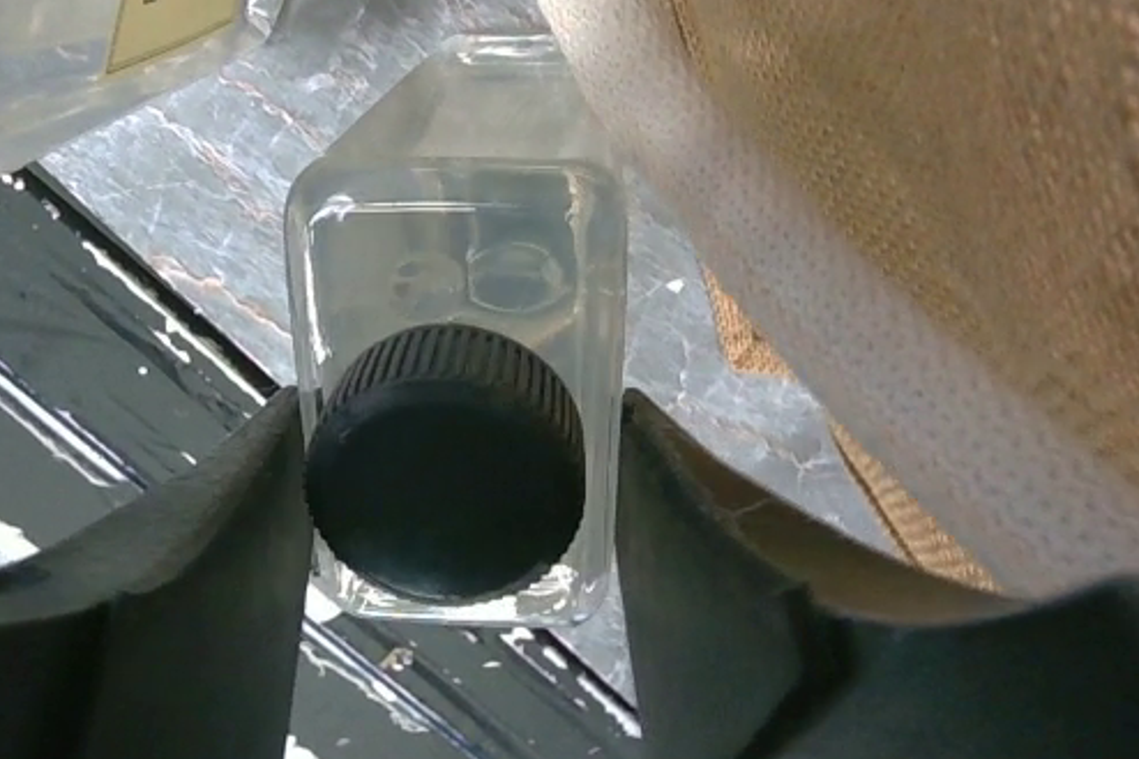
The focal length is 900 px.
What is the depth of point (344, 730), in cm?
37.1
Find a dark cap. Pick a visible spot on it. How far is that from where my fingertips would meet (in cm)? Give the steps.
Where the fingertips would meet: pixel (463, 418), depth ~ 14.9 cm
Dark cap: pixel (446, 474), depth ~ 11.3 cm
Forward = object depth - fingertip depth = 11.3 - 14.9 = -3.6 cm
Right of the fingertips ~ -0.2 cm
Down from the fingertips ~ 0.3 cm
Total distance = sqrt(forward**2 + right**2 + down**2) = sqrt((-3.6)**2 + (-0.2)**2 + 0.3**2) = 3.6 cm
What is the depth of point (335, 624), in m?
0.350
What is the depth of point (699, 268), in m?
0.285
